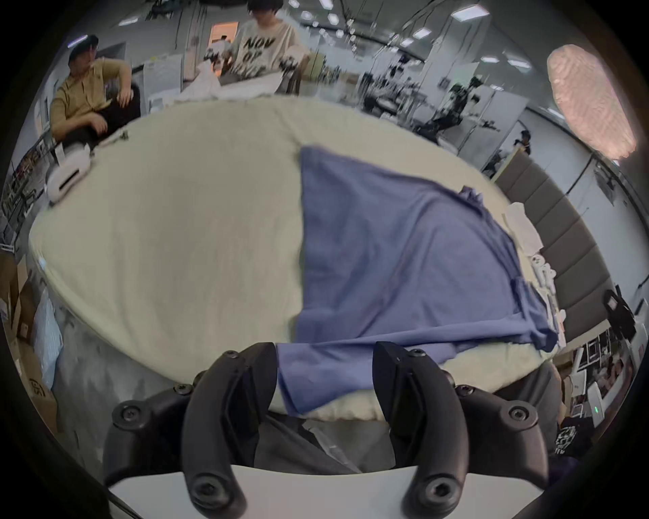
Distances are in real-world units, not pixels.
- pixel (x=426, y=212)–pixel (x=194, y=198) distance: 404 mm
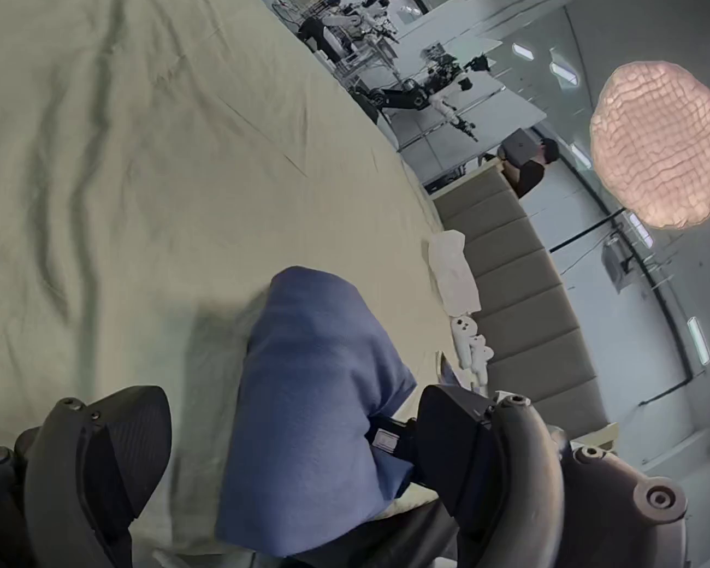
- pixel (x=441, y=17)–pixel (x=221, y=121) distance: 6351 mm
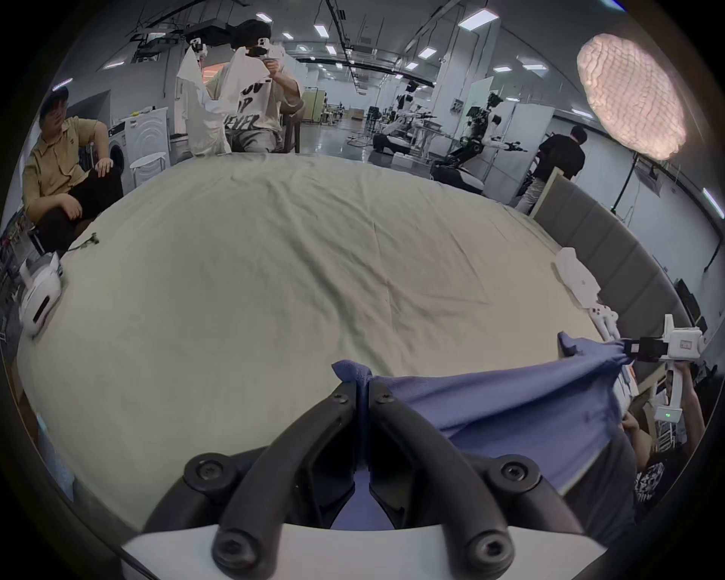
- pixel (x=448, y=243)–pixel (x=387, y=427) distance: 469 mm
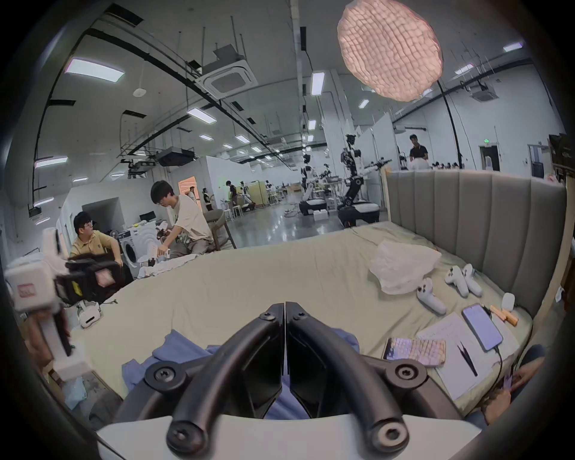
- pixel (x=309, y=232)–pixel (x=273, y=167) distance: 5459 mm
